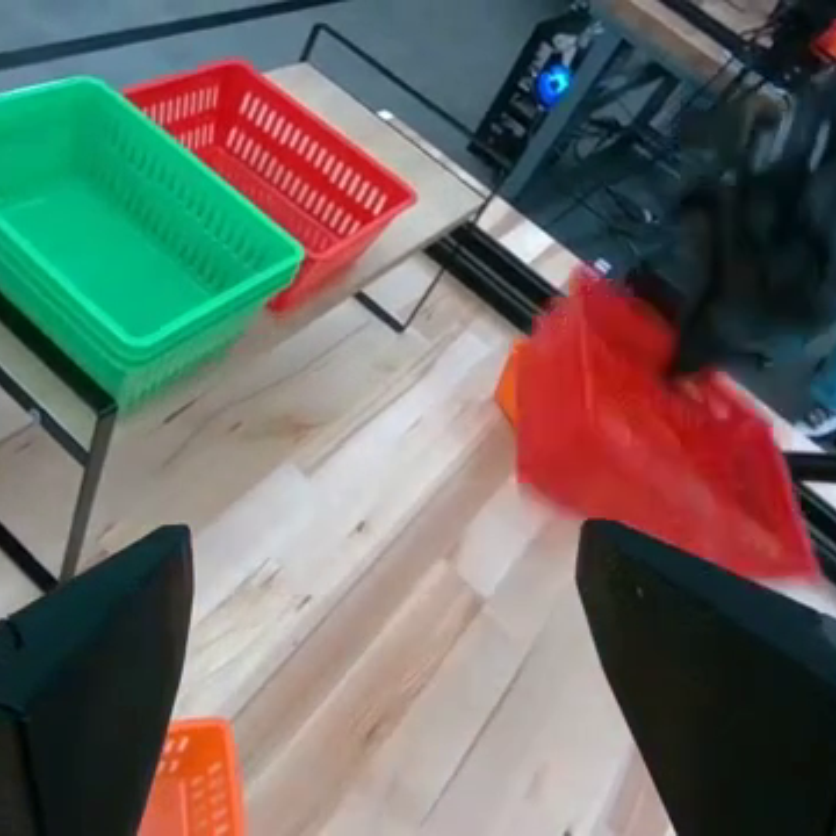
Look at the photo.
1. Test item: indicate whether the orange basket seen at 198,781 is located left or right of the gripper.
left
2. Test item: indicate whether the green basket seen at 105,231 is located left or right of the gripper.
left
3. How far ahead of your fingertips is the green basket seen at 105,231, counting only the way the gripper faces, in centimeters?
31.8 cm
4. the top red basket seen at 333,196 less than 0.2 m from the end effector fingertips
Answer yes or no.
no
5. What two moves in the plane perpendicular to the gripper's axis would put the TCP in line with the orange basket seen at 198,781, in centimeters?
7.3 cm to the left, 25.7 cm down
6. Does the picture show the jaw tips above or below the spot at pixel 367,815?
above
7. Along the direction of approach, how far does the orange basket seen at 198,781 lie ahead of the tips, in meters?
0.212 m
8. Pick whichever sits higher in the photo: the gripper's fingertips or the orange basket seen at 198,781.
the gripper's fingertips
